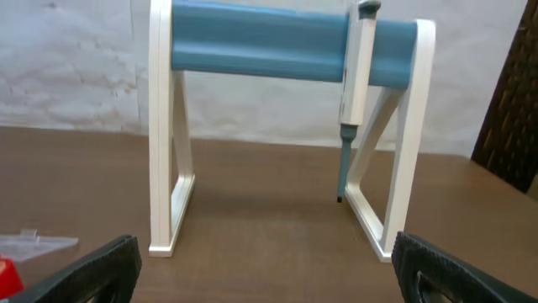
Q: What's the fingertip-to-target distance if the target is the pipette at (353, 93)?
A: about 22.3 centimeters
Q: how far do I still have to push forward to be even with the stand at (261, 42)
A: about 24.1 centimeters
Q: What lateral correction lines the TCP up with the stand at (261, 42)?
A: left 1.1 centimeters
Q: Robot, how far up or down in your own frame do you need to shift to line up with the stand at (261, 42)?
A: up 3.9 centimeters
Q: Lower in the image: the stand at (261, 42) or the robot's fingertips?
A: the robot's fingertips
